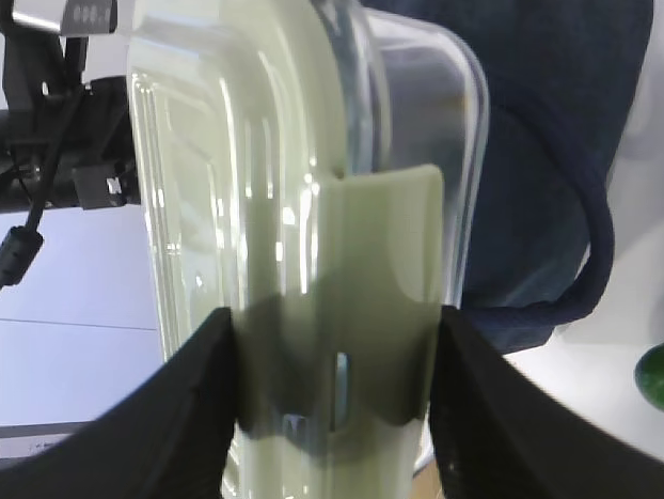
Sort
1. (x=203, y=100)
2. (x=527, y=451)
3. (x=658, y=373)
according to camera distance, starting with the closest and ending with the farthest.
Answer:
(x=527, y=451)
(x=203, y=100)
(x=658, y=373)

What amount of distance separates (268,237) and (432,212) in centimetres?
2.8

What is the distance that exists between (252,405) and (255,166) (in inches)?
1.97

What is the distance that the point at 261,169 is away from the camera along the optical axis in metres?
0.09

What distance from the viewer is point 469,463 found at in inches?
3.39

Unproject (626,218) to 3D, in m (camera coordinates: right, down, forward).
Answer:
(0.188, -0.020, 0.334)

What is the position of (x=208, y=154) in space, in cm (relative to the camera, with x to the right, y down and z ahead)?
(-2.5, -1.9, 10.5)

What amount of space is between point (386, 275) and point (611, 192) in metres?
0.32

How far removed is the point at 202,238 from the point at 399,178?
57 millimetres

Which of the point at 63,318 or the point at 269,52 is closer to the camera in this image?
the point at 269,52

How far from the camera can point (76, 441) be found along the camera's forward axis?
71mm

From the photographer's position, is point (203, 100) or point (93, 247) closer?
point (203, 100)

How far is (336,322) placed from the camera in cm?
8.6

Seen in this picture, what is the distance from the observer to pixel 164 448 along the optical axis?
6.8 cm

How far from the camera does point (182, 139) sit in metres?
0.12

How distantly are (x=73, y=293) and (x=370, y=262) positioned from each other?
1487 mm

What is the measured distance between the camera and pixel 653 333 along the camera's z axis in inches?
12.17

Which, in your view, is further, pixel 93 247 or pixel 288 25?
pixel 93 247

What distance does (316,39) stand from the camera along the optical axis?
78 mm

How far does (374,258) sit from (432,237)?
0.041 feet

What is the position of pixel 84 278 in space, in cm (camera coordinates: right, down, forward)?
(-64.6, 7.5, 139.0)

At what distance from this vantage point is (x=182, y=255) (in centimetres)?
13.6

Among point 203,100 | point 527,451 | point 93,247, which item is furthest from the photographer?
point 93,247
